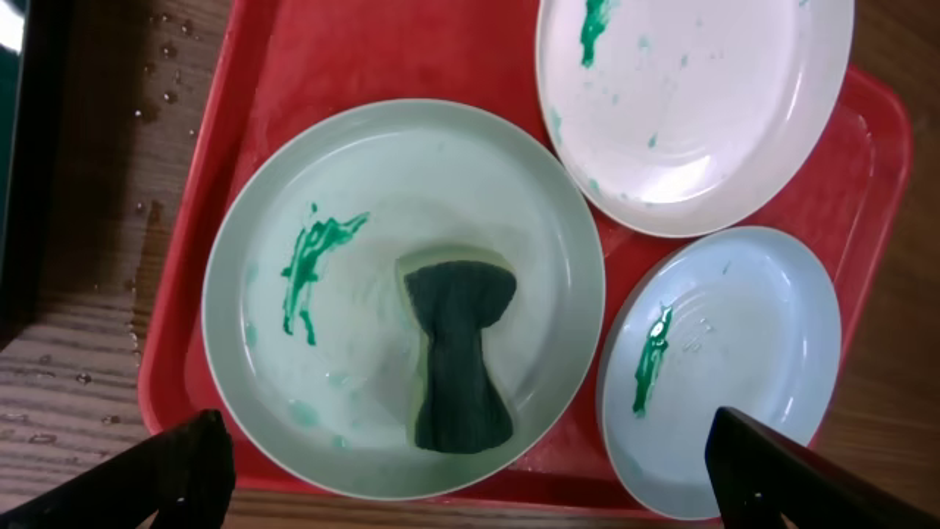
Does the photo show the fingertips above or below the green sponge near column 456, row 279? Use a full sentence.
In the photo, the fingertips are below the green sponge near column 456, row 279.
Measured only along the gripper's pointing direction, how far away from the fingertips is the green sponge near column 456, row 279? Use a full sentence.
Looking down the gripper's axis, the fingertips are behind the green sponge near column 456, row 279 by 0.111 meters.
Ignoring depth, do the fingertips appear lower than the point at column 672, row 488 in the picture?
Nope.
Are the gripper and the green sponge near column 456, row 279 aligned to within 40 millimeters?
yep
